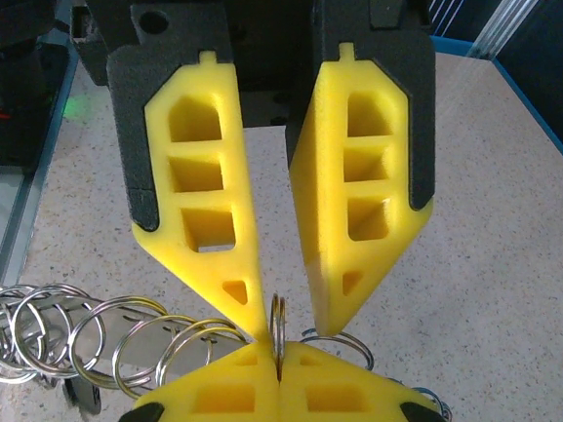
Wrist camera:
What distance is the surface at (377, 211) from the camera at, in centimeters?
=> 9.2
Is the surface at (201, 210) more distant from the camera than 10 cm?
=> no
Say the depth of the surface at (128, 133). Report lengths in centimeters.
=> 7.8
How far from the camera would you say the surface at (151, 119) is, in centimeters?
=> 7.9
